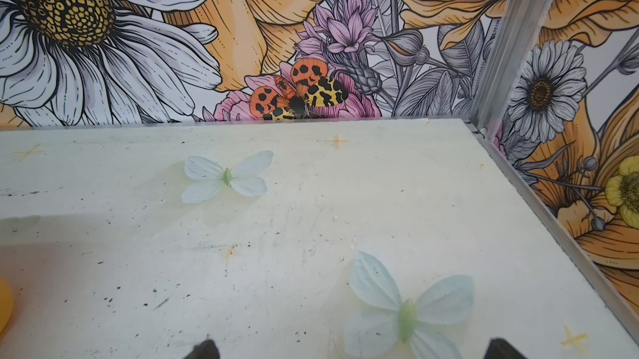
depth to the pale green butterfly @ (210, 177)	30.8 centimetres
